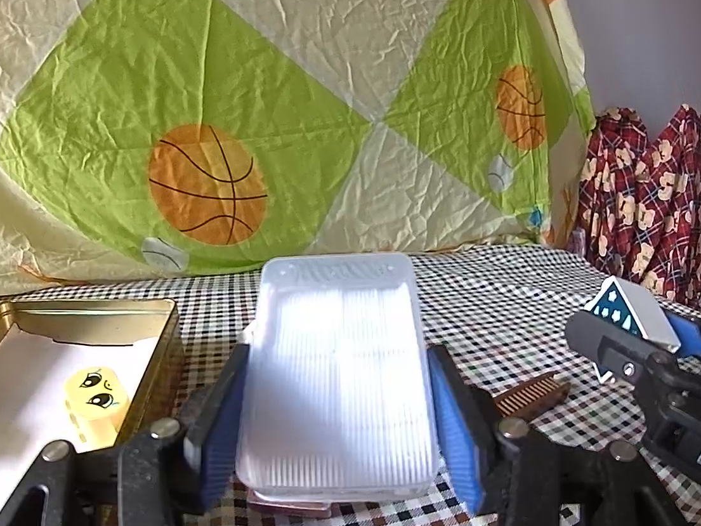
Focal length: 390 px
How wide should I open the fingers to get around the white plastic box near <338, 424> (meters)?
roughly 0.051 m
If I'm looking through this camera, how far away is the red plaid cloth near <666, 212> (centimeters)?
roughly 65.4 cm
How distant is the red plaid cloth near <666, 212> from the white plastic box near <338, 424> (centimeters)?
roughly 94.9 cm
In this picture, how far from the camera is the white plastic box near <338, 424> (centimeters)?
roughly 9.5 cm
